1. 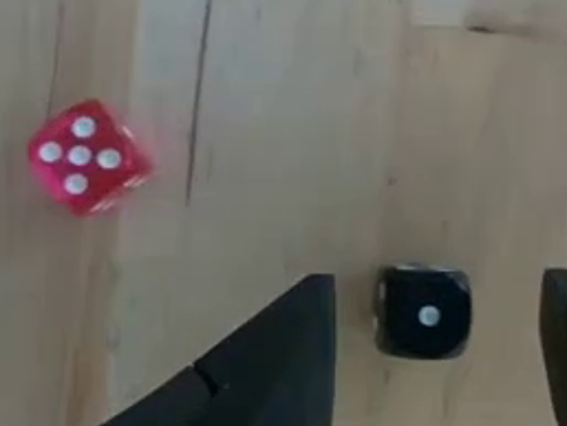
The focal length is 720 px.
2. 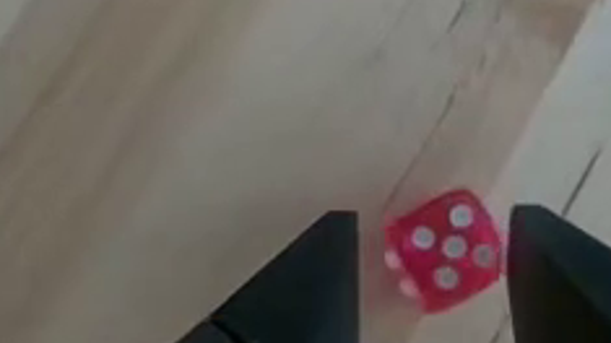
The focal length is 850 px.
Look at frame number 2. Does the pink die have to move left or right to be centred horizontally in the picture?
left
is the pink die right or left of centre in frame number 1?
left
